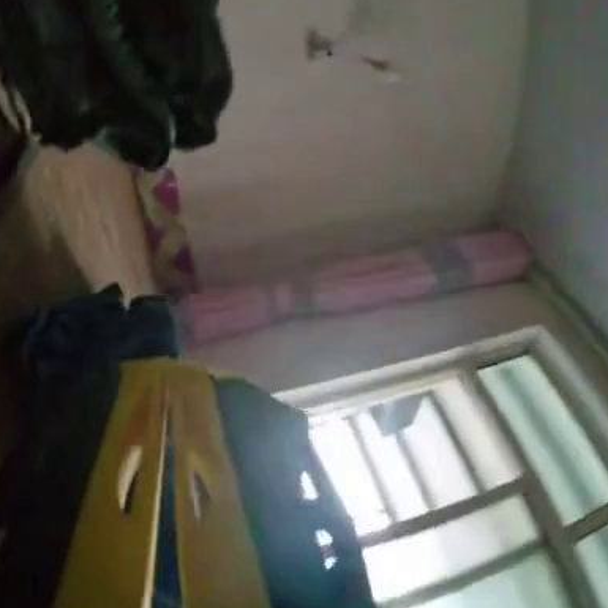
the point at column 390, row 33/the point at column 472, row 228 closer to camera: The point at column 390, row 33
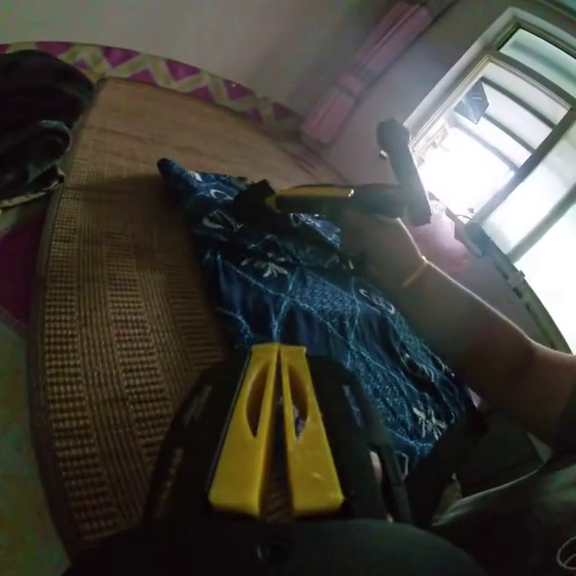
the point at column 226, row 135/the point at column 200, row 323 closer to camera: The point at column 200, row 323
